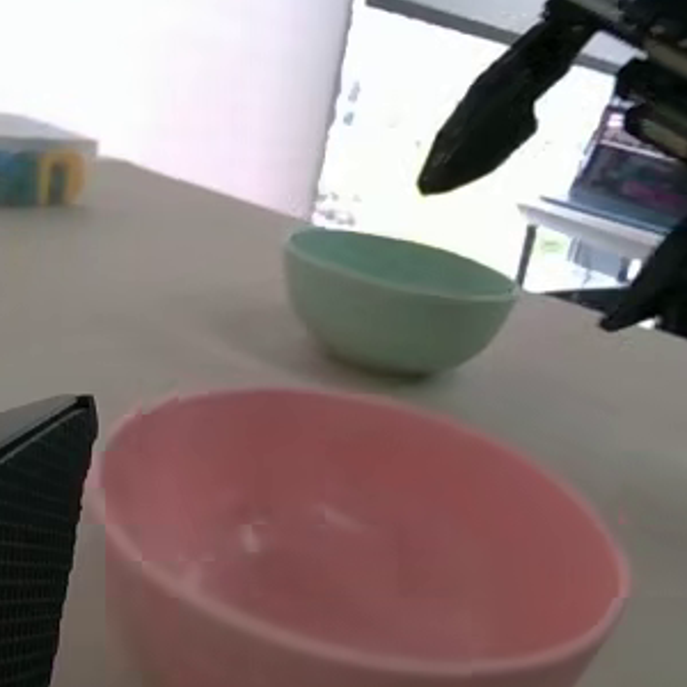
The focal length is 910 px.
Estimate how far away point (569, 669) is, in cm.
19.0
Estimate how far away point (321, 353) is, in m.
0.491
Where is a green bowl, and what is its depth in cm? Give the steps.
Position in the image: (399, 298)
Opposite edges: (286, 279), (497, 332)
Apparent size = √((497 - 286)² + (332 - 279)²) = 218 px
True size ≈ 11.4 cm
Distance = focal length · true size / apparent size = 910 · 11.4 / 218 = 47.6 cm
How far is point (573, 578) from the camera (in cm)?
24.2
